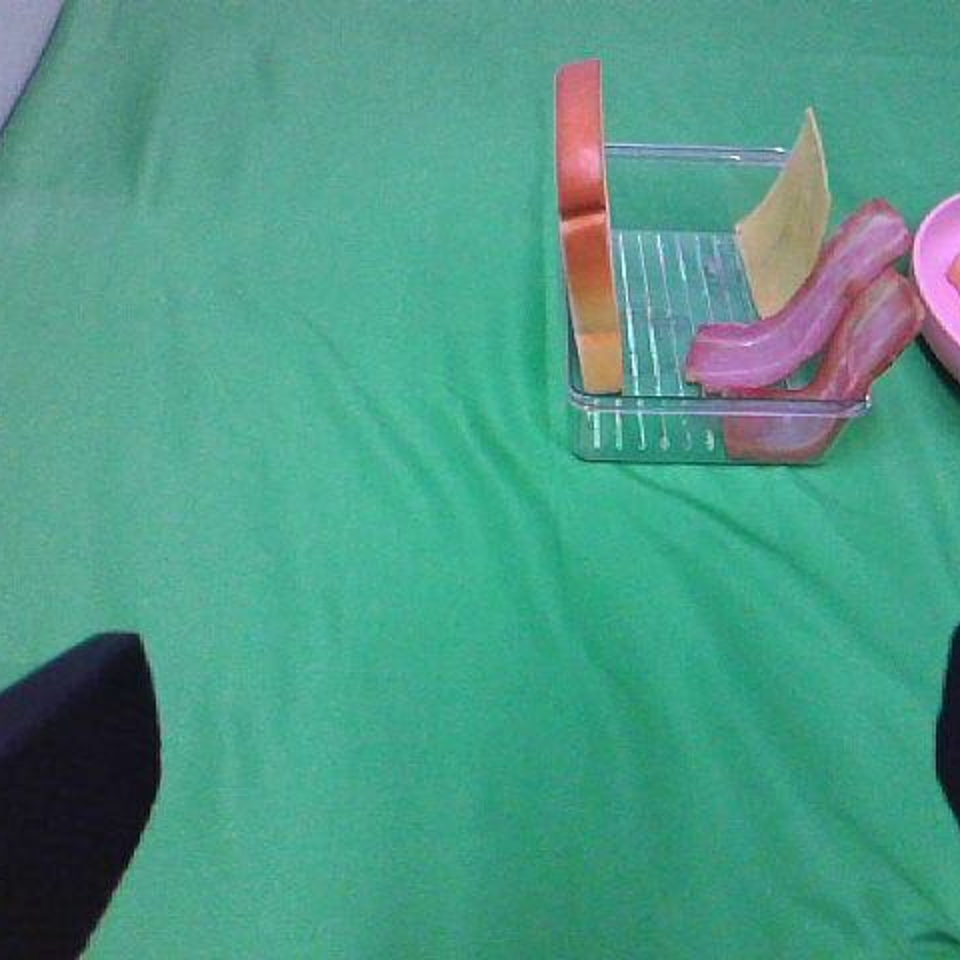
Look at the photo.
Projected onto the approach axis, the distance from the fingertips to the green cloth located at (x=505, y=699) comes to 22.1 centimetres.
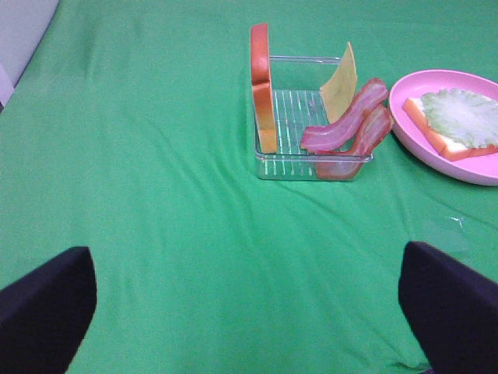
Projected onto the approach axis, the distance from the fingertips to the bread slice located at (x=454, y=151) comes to 35.2 centimetres.
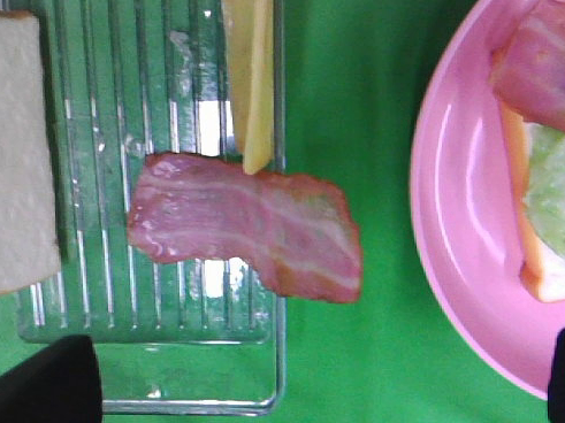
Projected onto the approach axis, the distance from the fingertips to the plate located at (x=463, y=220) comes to 13.9 centimetres.
